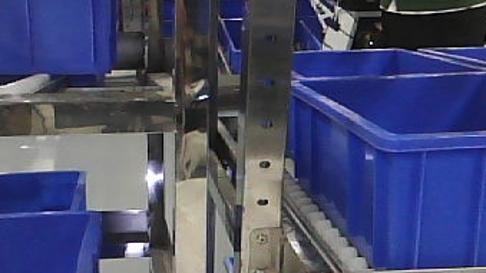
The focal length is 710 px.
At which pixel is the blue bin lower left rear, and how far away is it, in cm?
(15, 193), 158.4 cm
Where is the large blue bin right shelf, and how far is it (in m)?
(413, 170), 0.738 m
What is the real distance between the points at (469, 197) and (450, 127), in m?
0.475
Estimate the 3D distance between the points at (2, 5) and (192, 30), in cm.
50.1
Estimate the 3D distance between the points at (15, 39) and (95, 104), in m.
0.429
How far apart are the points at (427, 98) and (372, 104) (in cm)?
9.8
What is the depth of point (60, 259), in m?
1.168
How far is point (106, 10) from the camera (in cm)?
113.9
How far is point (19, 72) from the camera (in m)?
1.120
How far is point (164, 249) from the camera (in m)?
1.600
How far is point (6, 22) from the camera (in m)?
1.114
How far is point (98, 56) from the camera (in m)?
1.144
